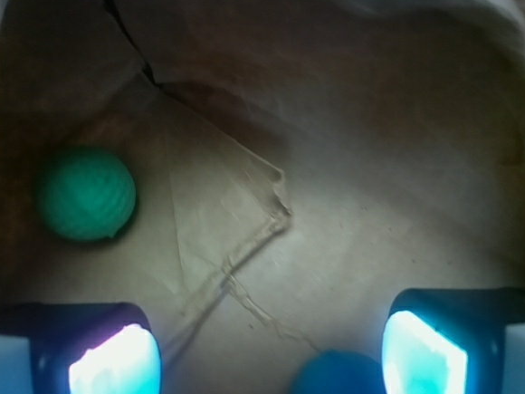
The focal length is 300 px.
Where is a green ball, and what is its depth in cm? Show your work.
Pixel: (86, 195)
Endpoints: (35, 194), (137, 194)
Apparent size = 137 − 35 = 102 px
Physical size ≈ 3.8 cm
Distance from the camera = focal length × physical size ÷ apparent size = 300 × 3.8 ÷ 102 = 11.2 cm
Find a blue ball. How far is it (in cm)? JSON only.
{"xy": [336, 390], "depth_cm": 11.6}
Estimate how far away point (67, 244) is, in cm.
13.8
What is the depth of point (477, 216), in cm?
12.3
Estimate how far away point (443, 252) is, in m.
0.13
